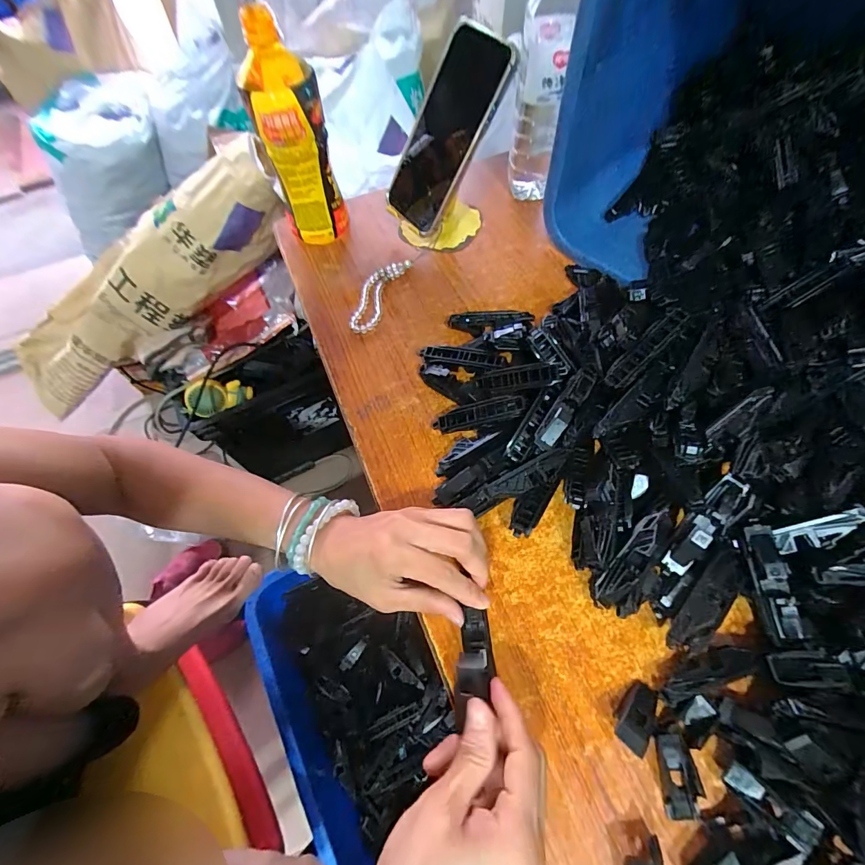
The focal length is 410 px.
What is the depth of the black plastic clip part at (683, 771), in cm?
23.8
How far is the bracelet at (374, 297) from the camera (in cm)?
43.7
